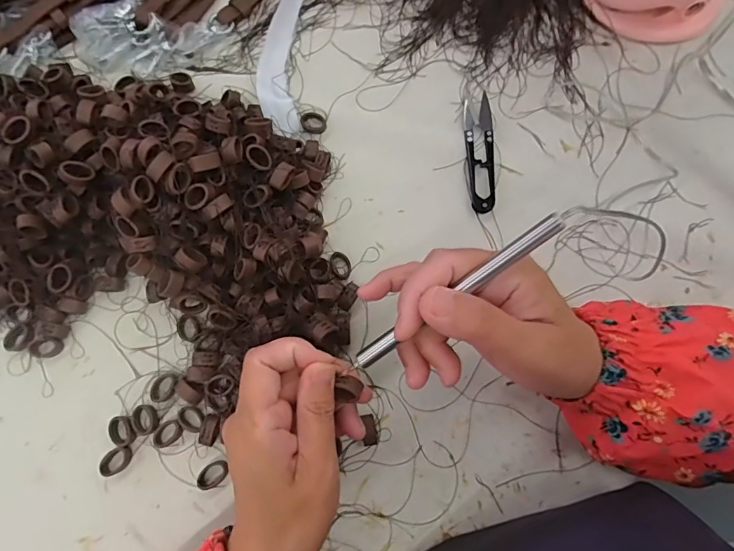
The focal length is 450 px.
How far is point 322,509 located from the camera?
0.772ft

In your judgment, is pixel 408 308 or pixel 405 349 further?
pixel 405 349

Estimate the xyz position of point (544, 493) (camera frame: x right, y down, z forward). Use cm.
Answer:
(12.0, 14.8, 31.8)

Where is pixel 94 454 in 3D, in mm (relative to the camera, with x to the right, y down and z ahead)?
(-192, 126, 308)

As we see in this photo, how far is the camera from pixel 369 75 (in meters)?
0.38

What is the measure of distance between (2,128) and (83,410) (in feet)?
0.66

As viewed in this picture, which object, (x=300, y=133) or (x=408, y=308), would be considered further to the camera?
(x=300, y=133)

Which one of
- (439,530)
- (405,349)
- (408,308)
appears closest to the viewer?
(408,308)

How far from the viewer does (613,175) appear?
37.1cm

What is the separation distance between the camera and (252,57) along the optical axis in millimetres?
381

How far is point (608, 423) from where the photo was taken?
27.0cm

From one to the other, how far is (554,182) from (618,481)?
0.725 ft

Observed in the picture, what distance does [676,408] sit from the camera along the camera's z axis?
9.70 inches

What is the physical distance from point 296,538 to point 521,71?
1.262 feet

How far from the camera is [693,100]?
1.252ft

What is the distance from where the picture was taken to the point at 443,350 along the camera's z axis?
238 millimetres

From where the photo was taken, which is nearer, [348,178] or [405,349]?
[405,349]

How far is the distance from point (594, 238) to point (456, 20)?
220 mm

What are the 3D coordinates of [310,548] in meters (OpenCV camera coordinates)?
(-0.030, 0.140, 0.234)

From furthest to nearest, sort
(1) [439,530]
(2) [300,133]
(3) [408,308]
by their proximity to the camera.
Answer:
(2) [300,133] → (1) [439,530] → (3) [408,308]

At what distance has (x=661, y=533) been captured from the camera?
0.766 feet

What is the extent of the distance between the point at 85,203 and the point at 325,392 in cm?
22.2

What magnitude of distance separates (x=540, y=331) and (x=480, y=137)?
20.4 centimetres
